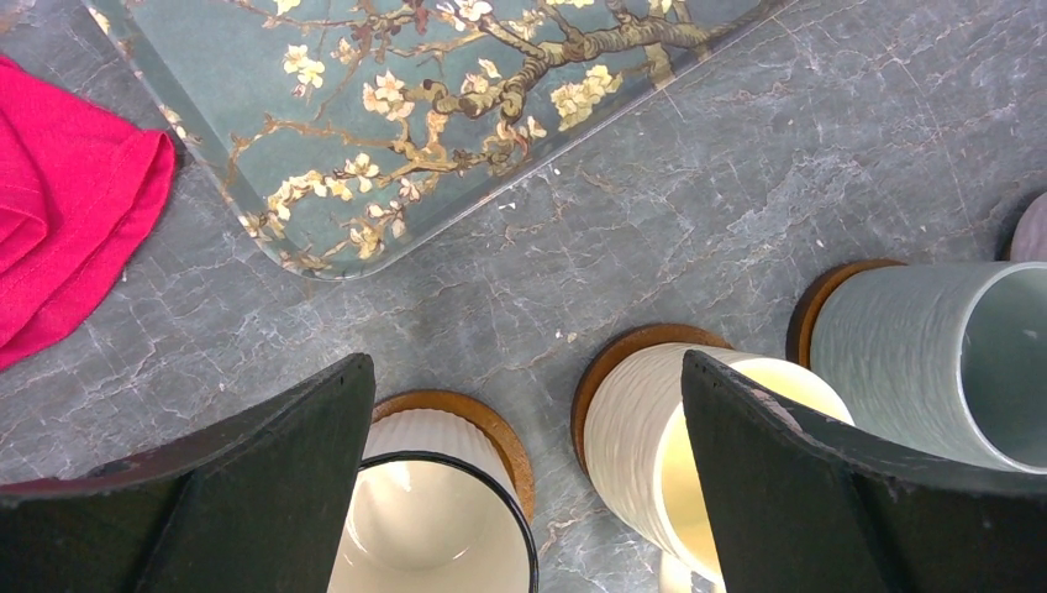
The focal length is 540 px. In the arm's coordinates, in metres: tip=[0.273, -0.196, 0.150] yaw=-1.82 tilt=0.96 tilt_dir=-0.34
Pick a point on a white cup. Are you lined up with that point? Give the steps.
White cup: pixel (637, 444)
Going straight down, the gripper lands at: (491, 351)
Offset right in the image ≈ 0.054 m
Offset up in the image ≈ -0.036 m
Image right, in the arm's axes = (cos(yaw), sin(yaw)) = (cos(-1.82), sin(-1.82)) = (-0.247, -0.969)
Image up, in the arm's axes = (-sin(yaw), cos(yaw)) = (0.969, -0.247)
Move = offset right · image right + offset up · image up = 0.054 · (-0.247, -0.969) + (-0.036) · (0.969, -0.247) = (-0.048, -0.043) m
Goal = tip + move = (0.273, -0.196) + (-0.048, -0.043) = (0.225, -0.239) m
Distance to move = √((-0.048)² + (-0.043)²) = 0.064 m
Lined up (within 0.02 m)? 0.064 ≥ 0.02, so no
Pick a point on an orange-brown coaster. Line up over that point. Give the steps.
Orange-brown coaster: pixel (645, 336)
Going straight down, the gripper lands at: (491, 351)
Offset right in the image ≈ 0.083 m
Offset up in the image ≈ 0.008 m
Image right, in the arm's axes = (cos(yaw), sin(yaw)) = (cos(-1.82), sin(-1.82)) = (-0.247, -0.969)
Image up, in the arm's axes = (-sin(yaw), cos(yaw)) = (0.969, -0.247)
Move = offset right · image right + offset up · image up = 0.083 · (-0.247, -0.969) + 0.008 · (0.969, -0.247) = (-0.013, -0.082) m
Goal = tip + move = (0.273, -0.196) + (-0.013, -0.082) = (0.260, -0.278) m
Distance to move = √((-0.013)² + (-0.082)²) = 0.083 m
Lined up to begin with (within 0.02 m)? 0.083 ≥ 0.02, so no
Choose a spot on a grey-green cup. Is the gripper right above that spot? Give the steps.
Grey-green cup: pixel (929, 340)
Going straight down, the gripper lands at: (491, 351)
Offset right in the image ≈ 0.184 m
Offset up in the image ≈ 0.006 m
Image right, in the arm's axes = (cos(yaw), sin(yaw)) = (cos(-1.82), sin(-1.82)) = (-0.247, -0.969)
Image up, in the arm's axes = (-sin(yaw), cos(yaw)) = (0.969, -0.247)
Move = offset right · image right + offset up · image up = 0.184 · (-0.247, -0.969) + 0.006 · (0.969, -0.247) = (-0.040, -0.180) m
Goal = tip + move = (0.273, -0.196) + (-0.040, -0.180) = (0.233, -0.376) m
Distance to move = √((-0.040)² + (-0.180)²) = 0.184 m
Lined up (within 0.02 m)? 0.184 ≥ 0.02, so no
